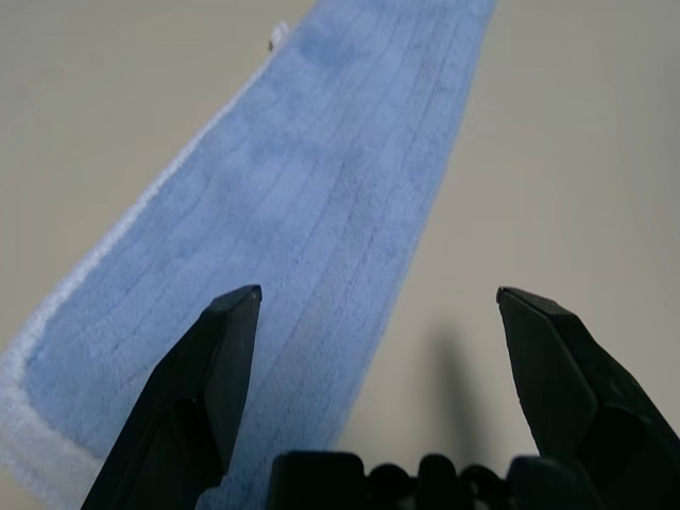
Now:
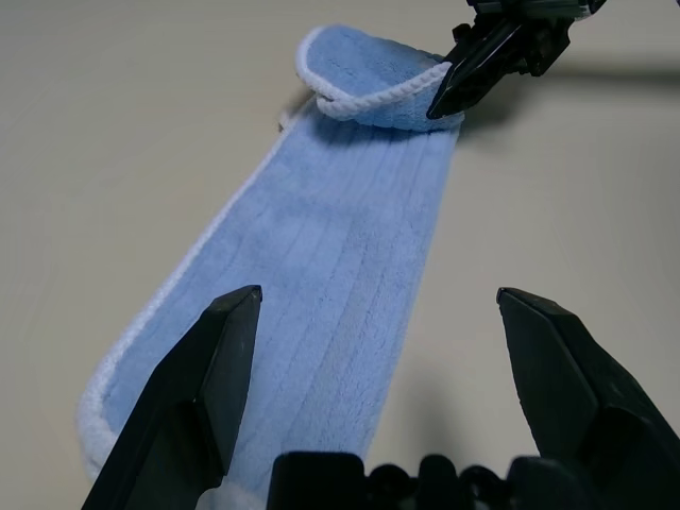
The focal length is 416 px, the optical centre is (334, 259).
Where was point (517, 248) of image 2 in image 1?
[534, 211]
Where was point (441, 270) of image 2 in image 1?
[443, 230]
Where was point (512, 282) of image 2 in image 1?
[522, 250]
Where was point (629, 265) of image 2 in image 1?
[658, 242]
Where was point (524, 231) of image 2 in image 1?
[544, 191]
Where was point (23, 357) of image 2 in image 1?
out of view
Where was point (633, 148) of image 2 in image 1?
out of view
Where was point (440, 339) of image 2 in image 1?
[432, 310]
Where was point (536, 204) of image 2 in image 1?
[561, 161]
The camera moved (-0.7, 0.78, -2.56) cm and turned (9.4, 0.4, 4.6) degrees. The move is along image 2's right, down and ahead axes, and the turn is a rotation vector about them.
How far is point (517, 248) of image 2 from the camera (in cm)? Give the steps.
In image 1: (534, 211)
Lens distortion: small
Without the rotation = (534, 211) rotated by (-9.4, -0.4, -4.6) degrees = (527, 264)
Shift in y = 264 − 248 = 16 px
Pixels from centre = 264 − 259 = 5 px
Depth = (focal length × move down − pixels from centre × move ahead) ÷ shift = (416 × 0.78 − 5 × (-2.56)) ÷ 16 = (324.48 − (-12.8)) ÷ 16 = 337.28 ÷ 16 = 21.1 cm
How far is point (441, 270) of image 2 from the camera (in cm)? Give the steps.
In image 1: (443, 230)
Lens distortion: small
Without the rotation = (443, 230) rotated by (-9.4, -0.4, -4.6) degrees = (440, 290)
Shift in y = 290 − 270 = 20 px
Pixels from centre = 290 − 259 = 31 px
Depth = (focal length × move down − pixels from centre × move ahead) ÷ shift = (416 × 0.78 − 31 × (-2.56)) ÷ 20 = (324.48 − (-79.36)) ÷ 20 = 403.84 ÷ 20 = 20.2 cm
